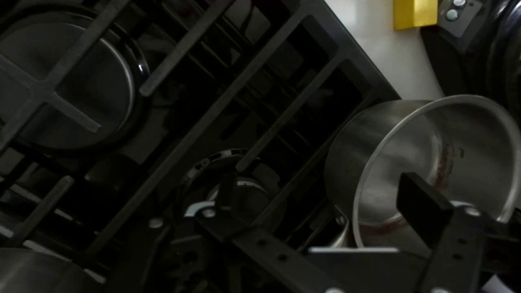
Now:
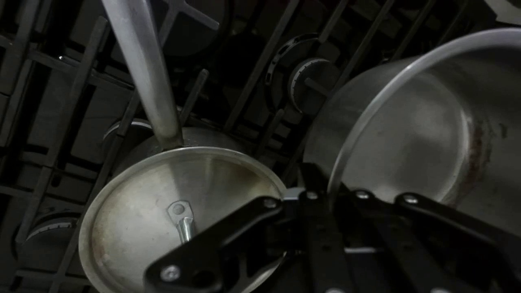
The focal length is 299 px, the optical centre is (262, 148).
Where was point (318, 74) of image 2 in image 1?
[240, 199]
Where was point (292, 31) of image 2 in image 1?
[219, 143]
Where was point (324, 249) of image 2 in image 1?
on the gripper
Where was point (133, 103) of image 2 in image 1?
out of view
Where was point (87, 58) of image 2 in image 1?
out of view
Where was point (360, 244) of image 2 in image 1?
on the gripper
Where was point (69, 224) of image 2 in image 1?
out of view
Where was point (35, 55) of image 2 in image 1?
out of view
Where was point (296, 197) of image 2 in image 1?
on the gripper
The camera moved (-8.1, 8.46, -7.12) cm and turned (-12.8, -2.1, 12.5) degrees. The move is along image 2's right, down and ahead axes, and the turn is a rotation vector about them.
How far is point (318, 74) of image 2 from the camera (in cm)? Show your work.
Match in image 1: (240, 199)
Lens distortion: small
With the camera's turn undone = (240, 199) rotated by (12.8, 2.1, -12.5) degrees = (255, 134)
Disparity in x = 255 - 318 = -63 px
Pixels from centre = 255 - 262 = -7 px
Depth = (focal length * move right - pixels from centre * move ahead) / disparity = (299 * (-8.1) - (-7) * (-7.12)) / (-63) = (-2421.9 - 49.84) / (-63) = -2471.74 / (-63) = 39.2 cm
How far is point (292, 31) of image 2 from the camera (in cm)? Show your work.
Match in image 1: (219, 143)
Lens distortion: small
With the camera's turn undone = (219, 143) rotated by (12.8, 2.1, -12.5) degrees = (222, 84)
Disparity in x = 222 - 292 = -70 px
Pixels from centre = 222 - 262 = -40 px
Depth = (focal length * move right - pixels from centre * move ahead) / disparity = (299 * (-8.1) - (-40) * (-7.12)) / (-70) = (-2421.9 - 284.8) / (-70) = -2706.7 / (-70) = 38.7 cm
